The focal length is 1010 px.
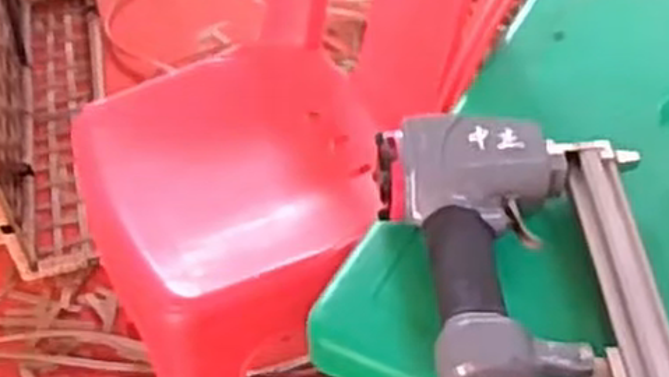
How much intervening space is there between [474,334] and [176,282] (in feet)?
1.178

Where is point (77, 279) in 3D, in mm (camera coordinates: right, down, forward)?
(-324, 115, 1255)

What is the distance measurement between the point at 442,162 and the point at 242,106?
444 millimetres

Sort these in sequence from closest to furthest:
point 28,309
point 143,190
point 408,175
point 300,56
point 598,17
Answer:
point 408,175 < point 598,17 < point 143,190 < point 300,56 < point 28,309

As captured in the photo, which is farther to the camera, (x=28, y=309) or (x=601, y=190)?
(x=28, y=309)

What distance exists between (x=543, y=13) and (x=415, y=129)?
24.3 centimetres

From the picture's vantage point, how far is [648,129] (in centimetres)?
74.6

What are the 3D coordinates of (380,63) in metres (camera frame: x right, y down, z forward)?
(0.044, -0.123, 1.026)

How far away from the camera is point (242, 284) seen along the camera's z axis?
34.32 inches

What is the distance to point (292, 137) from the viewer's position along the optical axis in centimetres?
103.4

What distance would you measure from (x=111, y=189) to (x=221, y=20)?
0.700 metres

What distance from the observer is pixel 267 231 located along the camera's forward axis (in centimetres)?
93.5

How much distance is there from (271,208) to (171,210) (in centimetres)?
9.6

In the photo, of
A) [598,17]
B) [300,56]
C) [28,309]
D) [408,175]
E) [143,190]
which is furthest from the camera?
[28,309]

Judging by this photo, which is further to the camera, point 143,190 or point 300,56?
point 300,56

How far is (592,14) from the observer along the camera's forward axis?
0.843 m

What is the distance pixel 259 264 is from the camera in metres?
0.891

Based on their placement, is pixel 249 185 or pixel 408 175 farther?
pixel 249 185

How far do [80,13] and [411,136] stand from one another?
3.605ft

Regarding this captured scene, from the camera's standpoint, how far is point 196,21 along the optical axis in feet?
5.264

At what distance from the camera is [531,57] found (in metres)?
0.815

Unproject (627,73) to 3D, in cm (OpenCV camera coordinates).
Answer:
(21.8, -8.5, 78.9)

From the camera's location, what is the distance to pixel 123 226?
0.931 meters
